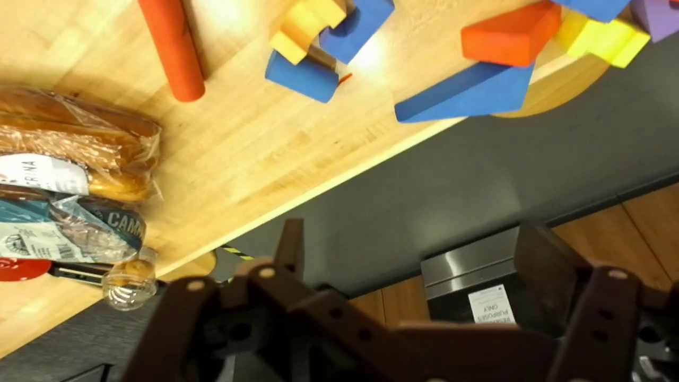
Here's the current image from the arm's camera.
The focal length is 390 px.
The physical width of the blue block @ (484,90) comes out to two inches.
